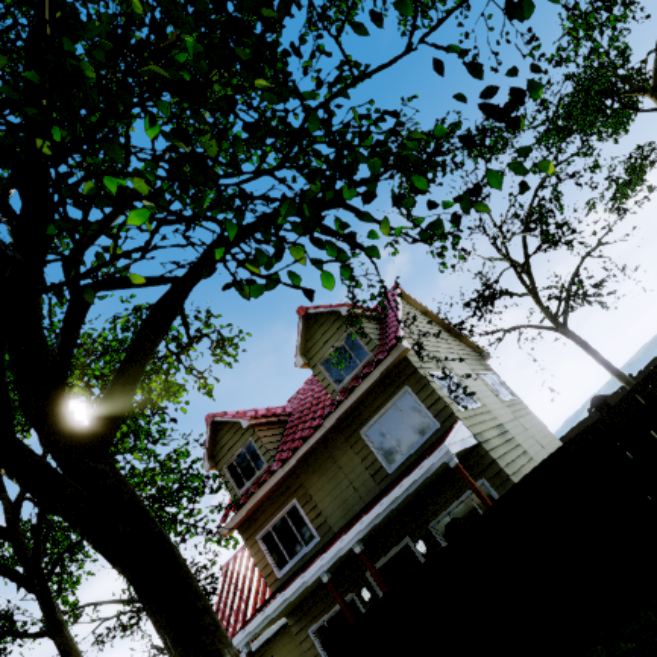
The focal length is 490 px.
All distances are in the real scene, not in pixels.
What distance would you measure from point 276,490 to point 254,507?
0.86 m

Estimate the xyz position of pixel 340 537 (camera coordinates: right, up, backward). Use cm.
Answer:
(33, -490, -1158)

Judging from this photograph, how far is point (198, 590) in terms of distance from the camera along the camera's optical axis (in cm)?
548

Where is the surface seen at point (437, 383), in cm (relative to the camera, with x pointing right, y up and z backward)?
(304, -150, -1321)

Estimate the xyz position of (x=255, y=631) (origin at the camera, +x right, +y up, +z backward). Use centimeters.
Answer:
(-178, -768, -1280)

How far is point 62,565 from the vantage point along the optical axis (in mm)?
20665

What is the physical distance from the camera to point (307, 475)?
14669 mm

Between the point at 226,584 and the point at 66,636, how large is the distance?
210 inches

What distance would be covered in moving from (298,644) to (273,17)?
56.0ft

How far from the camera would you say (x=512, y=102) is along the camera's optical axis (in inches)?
114

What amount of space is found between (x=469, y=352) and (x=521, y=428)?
4160mm

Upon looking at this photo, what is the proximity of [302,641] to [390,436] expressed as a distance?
651 centimetres

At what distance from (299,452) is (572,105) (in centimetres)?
1701

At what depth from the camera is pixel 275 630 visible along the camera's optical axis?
1536cm

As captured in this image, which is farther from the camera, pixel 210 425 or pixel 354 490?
pixel 210 425

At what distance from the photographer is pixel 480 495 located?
1005 cm

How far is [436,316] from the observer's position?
18.7 m

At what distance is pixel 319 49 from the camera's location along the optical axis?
8.29 meters

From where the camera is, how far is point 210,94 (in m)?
7.45

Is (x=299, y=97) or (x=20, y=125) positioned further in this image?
(x=20, y=125)

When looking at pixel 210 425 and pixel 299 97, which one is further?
pixel 210 425

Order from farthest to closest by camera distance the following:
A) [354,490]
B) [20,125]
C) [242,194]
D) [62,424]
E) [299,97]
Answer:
[354,490] → [62,424] → [20,125] → [242,194] → [299,97]

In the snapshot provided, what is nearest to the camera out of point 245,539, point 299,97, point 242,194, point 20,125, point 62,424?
point 299,97
